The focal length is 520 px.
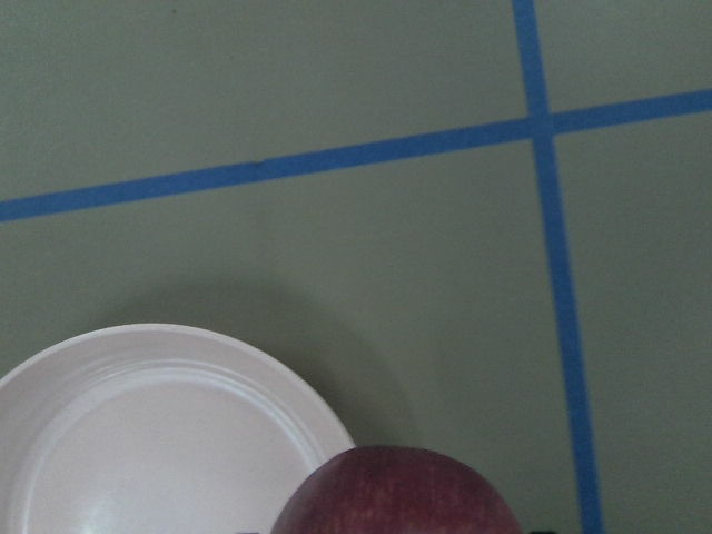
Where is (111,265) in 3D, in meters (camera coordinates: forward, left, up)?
(0.246, 0.116, 0.002)

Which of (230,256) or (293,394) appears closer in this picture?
(293,394)

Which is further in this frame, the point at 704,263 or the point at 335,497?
the point at 704,263

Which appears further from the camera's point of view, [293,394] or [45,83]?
[45,83]

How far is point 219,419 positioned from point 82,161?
139 millimetres

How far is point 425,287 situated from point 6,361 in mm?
204

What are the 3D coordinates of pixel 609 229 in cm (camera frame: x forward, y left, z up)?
(23.9, -11.7, 1.8)

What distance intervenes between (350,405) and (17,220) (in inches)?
7.19

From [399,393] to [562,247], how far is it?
0.10 metres

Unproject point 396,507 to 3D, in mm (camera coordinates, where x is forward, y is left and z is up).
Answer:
(147, -12, -68)

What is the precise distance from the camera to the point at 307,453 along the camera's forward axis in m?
0.23

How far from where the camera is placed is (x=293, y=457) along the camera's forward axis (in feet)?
0.77

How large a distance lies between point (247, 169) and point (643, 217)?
18.6 centimetres

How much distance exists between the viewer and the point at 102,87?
0.25 m

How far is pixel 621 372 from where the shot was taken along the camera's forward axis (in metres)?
0.24

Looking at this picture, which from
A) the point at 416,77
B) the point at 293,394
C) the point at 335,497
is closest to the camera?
the point at 335,497

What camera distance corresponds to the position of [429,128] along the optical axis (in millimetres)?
243

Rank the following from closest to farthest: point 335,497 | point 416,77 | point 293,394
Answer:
point 335,497 < point 293,394 < point 416,77

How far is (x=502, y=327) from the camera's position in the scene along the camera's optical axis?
0.783 ft

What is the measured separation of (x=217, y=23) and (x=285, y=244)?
110 millimetres

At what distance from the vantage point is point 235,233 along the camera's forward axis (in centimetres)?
24.4

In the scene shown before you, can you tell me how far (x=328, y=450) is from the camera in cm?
22.4

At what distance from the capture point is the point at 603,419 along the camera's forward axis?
23.7 cm
